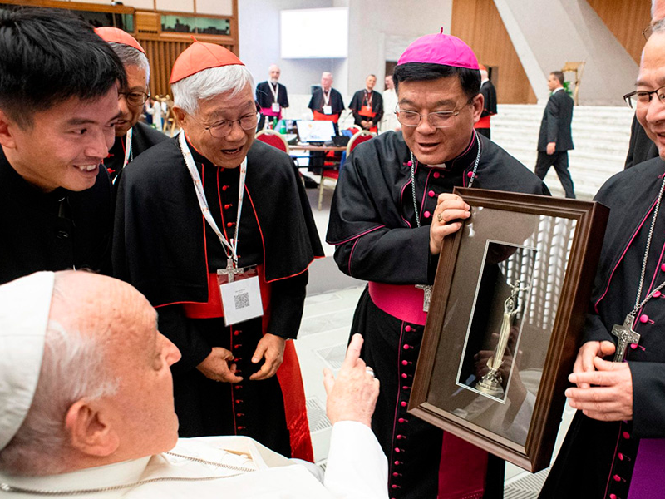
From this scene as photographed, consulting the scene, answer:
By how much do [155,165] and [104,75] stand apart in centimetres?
45

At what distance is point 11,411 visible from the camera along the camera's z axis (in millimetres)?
808

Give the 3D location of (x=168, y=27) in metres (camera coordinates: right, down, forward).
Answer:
(-5.33, -7.24, 16.55)

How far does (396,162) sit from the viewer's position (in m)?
1.79

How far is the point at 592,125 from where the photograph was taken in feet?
34.0

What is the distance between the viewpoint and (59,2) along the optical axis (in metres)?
15.0

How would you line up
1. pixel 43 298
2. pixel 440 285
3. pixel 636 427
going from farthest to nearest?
pixel 440 285 > pixel 636 427 > pixel 43 298

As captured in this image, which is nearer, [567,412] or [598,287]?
[598,287]

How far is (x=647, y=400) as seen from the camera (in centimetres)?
110

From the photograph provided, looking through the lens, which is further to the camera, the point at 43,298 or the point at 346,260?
the point at 346,260

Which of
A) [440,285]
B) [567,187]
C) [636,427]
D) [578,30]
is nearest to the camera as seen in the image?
[636,427]

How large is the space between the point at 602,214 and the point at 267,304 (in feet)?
4.25

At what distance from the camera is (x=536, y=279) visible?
120 centimetres

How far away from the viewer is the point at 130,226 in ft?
5.67

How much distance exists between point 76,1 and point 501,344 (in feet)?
58.2

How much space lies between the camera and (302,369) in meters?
3.53

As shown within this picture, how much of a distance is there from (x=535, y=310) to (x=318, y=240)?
1134 millimetres

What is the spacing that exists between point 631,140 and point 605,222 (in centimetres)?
206

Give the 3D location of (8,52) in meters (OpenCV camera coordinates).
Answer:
(-0.79, -0.48, 1.26)

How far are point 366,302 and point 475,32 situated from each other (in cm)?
1773

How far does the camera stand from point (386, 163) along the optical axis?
180cm

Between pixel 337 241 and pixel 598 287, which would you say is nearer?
pixel 598 287

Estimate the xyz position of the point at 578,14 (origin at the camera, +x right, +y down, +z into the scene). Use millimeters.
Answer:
(6914, -6610, 13696)
